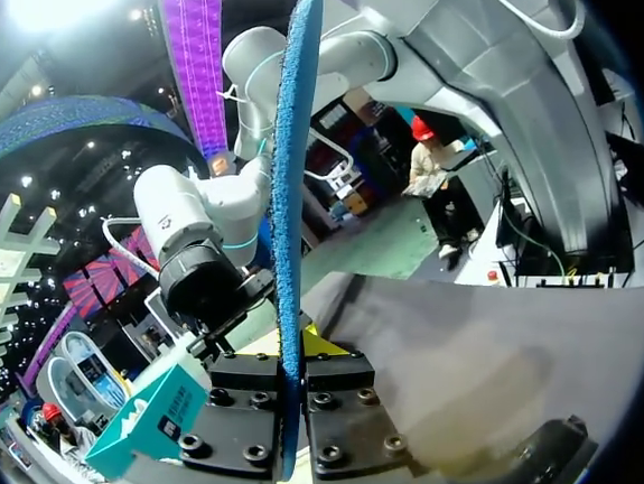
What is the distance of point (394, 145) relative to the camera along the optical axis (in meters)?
4.69

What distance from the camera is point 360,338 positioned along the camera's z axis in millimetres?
415

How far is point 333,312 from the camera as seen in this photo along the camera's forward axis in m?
0.60

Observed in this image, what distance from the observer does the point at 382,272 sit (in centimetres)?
248.1

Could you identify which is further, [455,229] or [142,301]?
[142,301]

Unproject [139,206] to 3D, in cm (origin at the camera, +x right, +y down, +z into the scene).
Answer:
(-27.3, -5.5, 27.8)

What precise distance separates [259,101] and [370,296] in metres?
0.46

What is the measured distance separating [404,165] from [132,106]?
563.4 cm

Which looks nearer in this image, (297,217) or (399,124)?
(297,217)

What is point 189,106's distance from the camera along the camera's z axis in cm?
388.4

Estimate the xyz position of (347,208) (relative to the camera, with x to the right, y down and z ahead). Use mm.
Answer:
(641, -817, 5830)

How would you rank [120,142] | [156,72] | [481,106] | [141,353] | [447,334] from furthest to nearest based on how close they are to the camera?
1. [141,353]
2. [120,142]
3. [156,72]
4. [481,106]
5. [447,334]

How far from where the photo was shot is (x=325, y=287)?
83.0 cm

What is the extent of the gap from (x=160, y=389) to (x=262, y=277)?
47.7 centimetres

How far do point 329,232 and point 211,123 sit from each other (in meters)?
4.16

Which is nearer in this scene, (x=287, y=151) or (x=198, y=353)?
(x=287, y=151)

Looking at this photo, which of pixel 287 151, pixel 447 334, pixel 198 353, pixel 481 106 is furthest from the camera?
pixel 481 106

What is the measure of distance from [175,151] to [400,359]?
616.3cm

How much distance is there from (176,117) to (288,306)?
5807mm

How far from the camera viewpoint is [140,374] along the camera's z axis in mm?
4660

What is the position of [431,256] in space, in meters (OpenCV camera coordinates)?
(1.019, 0.126, 2.032)

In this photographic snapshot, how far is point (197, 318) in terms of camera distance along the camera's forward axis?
21.5 cm

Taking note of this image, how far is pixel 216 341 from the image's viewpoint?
0.23 metres
